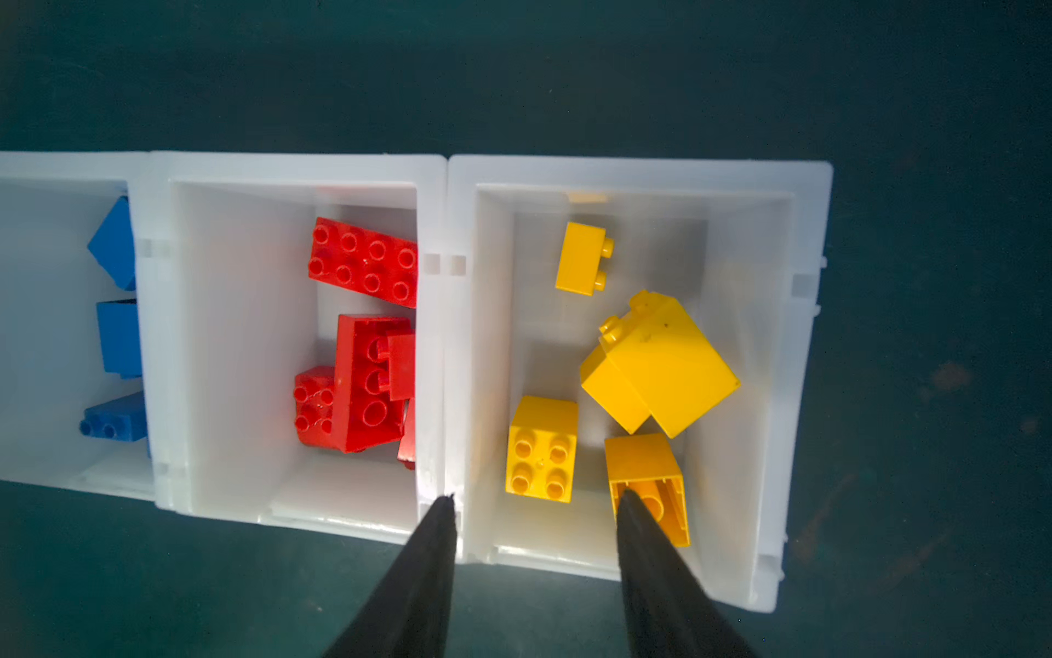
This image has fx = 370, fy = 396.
How wide is the small yellow lego at (542,435) where the fingers would close on it?
A. 18 millimetres
B. 31 millimetres
C. 91 millimetres
D. 53 millimetres
Answer:
B
Say the depth of the small yellow lego at (542,435).
A. 660 millimetres
B. 266 millimetres
C. 419 millimetres
D. 169 millimetres
Answer:
D
